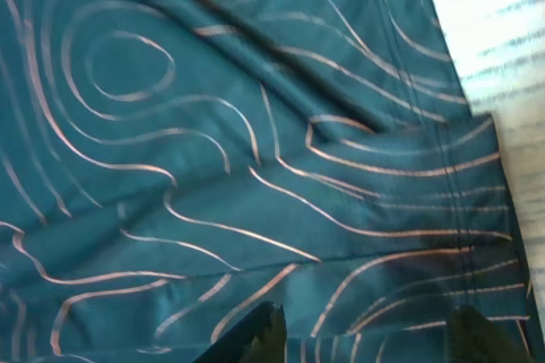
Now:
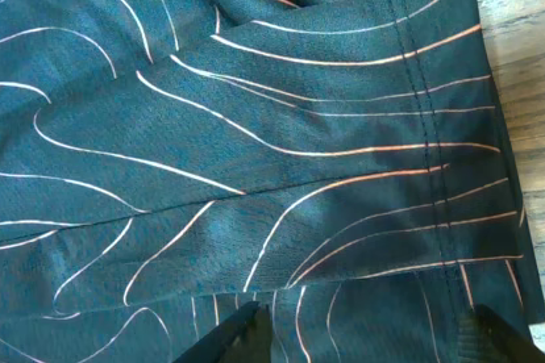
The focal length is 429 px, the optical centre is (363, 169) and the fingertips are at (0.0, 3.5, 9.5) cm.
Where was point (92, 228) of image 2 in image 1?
[195, 280]
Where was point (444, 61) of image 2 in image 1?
[473, 175]
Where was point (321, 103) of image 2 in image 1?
[384, 197]
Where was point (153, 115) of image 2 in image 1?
[254, 197]
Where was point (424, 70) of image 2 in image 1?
[459, 180]
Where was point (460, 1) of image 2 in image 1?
[485, 138]
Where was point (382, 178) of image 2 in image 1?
[426, 254]
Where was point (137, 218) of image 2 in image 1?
[232, 275]
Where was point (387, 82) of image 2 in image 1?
[433, 186]
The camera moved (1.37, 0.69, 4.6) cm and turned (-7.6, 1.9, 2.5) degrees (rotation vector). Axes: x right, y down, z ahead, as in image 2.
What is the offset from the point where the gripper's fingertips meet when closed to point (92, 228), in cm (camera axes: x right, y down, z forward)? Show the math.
In image 1: (195, 280)
Lens distortion: small
With the camera's turn undone = (195, 280) rotated by (7.6, -1.9, -2.5) degrees = (187, 229)
Parallax in x = 187 - 92 = 95 px
Pixels from centre = 187 - 363 = -176 px
Depth = (focal length * move right - pixels from centre * move ahead) / parallax = (429 * 1.37 - (-176) * 4.6) / 95 = (587.73 - (-809.6)) / 95 = 1397.33 / 95 = 14.7 cm
Right of the camera = (x - centre x) * depth / focal length = (92 - 363) * 14.7 / 429 = -9.3 cm
Down from the camera = (y - centre y) * depth / focal length = (228 - 169) * 14.7 / 429 = 2.0 cm
From the fingertips = (right, down, depth) - fingertips = (-9.3, 2.0, 14.7) - (0.0, 3.5, 9.5) = (-9.3, -1.5, 5.2) cm
Is that point where the fingertips would close? no
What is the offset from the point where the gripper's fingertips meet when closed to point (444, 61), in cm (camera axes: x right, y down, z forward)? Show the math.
In image 1: (473, 175)
Lens distortion: small
With the camera's turn undone = (473, 175) rotated by (7.6, -1.9, -2.5) degrees = (458, 114)
Parallax in y = 114 - 61 = 53 px
Pixels from centre = 114 - 169 = -55 px
Depth = (focal length * move down - pixels from centre * move ahead) / parallax = (429 * 0.69 - (-55) * 4.6) / 53 = (296.01 - (-253)) / 53 = 549.01 / 53 = 10.4 cm
Right of the camera = (x - centre x) * depth / focal length = (444 - 363) * 10.4 / 429 = 2.0 cm
Down from the camera = (y - centre y) * depth / focal length = (61 - 169) * 10.4 / 429 = -2.6 cm
From the fingertips = (right, down, depth) - fingertips = (2.0, -2.6, 10.4) - (0.0, 3.5, 9.5) = (2.0, -6.1, 0.9) cm
Is that point where the fingertips would close? no
